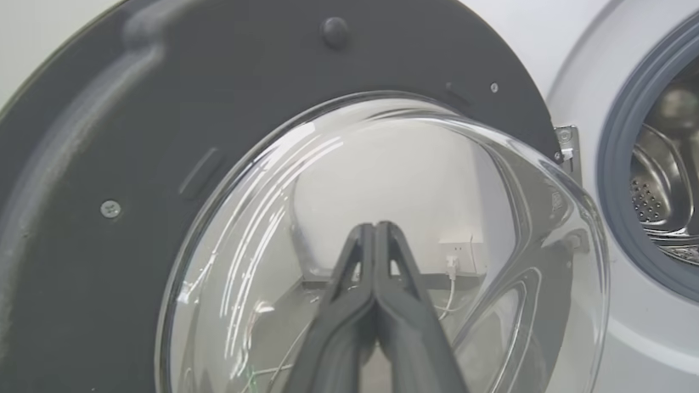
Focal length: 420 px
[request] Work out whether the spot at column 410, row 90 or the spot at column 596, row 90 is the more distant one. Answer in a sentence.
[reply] Of the spot at column 410, row 90 and the spot at column 596, row 90, the one farther from the camera is the spot at column 596, row 90.
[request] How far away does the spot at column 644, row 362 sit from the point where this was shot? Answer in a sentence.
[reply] The z-distance from the camera to the spot at column 644, row 362 is 44.4 cm.
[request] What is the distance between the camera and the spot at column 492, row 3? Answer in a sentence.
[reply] Looking through the camera, the spot at column 492, row 3 is about 39.5 cm away.
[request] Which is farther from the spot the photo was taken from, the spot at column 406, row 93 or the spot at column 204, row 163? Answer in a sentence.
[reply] Between the spot at column 406, row 93 and the spot at column 204, row 163, the object deeper in the scene is the spot at column 406, row 93.
